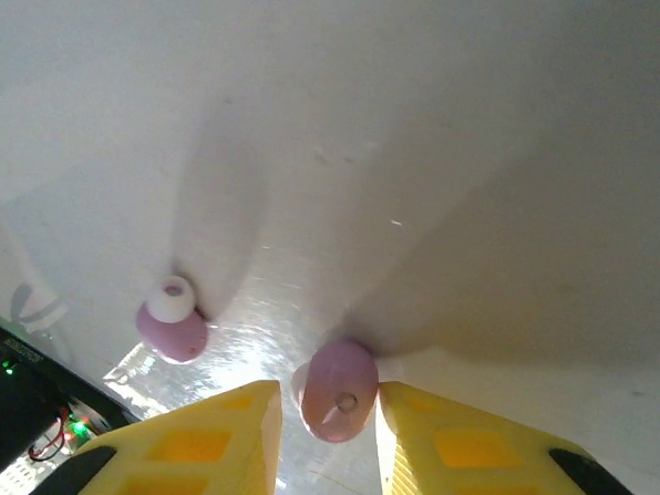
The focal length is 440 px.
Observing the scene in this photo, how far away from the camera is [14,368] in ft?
1.004

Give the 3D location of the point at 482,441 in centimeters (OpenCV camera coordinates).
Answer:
(2.5, 3.1, 7.0)

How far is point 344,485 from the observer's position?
14.8 cm

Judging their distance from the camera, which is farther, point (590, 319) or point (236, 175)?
point (236, 175)

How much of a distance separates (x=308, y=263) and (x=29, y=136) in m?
0.089

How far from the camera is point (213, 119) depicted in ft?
0.245

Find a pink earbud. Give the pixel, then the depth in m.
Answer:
(339, 388), 0.081 m

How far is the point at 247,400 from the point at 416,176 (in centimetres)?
5.0

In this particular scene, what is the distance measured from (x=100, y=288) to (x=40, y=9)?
101 mm

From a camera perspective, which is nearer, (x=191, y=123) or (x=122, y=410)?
(x=191, y=123)

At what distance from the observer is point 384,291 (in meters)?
0.079

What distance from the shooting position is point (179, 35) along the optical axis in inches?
2.66

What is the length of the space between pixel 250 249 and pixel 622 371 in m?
0.068

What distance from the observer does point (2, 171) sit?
139mm

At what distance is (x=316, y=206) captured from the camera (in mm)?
75

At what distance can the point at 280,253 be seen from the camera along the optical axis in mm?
87

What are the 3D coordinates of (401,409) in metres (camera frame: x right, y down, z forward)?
(0.013, 0.028, 0.077)

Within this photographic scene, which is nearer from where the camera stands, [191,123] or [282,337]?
[191,123]
